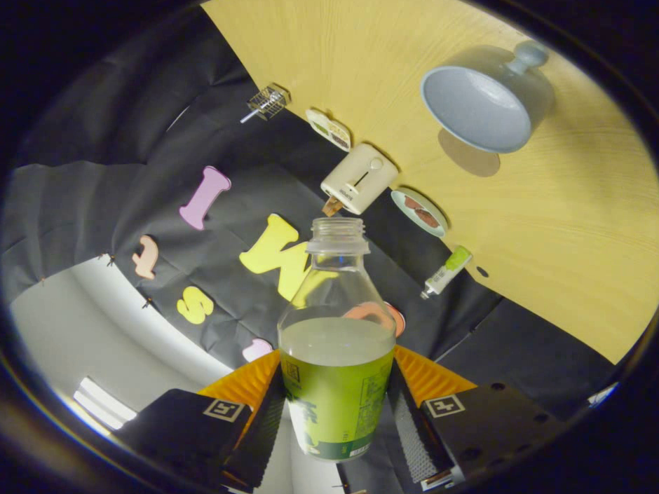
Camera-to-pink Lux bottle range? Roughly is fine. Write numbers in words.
can't see any pink Lux bottle
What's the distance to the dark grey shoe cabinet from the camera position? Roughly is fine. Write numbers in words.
dark grey shoe cabinet not found
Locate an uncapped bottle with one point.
x=336, y=347
